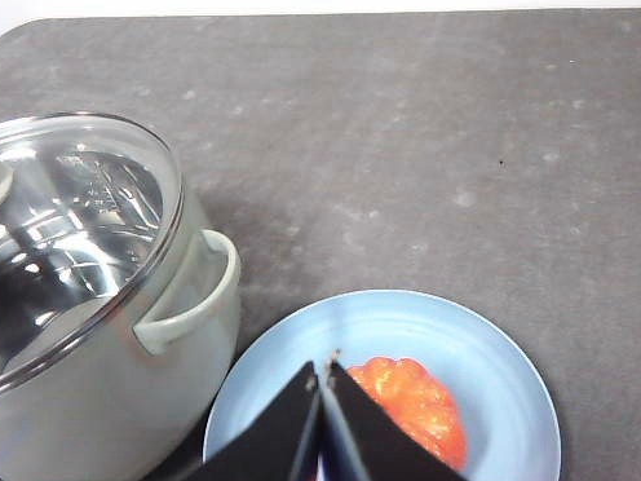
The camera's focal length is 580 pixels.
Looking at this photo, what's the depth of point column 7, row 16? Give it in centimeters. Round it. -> 98
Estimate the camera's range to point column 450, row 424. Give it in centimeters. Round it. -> 29
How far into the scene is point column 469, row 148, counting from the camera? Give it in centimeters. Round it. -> 53
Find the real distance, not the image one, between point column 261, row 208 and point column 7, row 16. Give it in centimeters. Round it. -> 73
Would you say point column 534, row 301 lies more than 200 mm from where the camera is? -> yes
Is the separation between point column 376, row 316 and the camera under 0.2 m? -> no
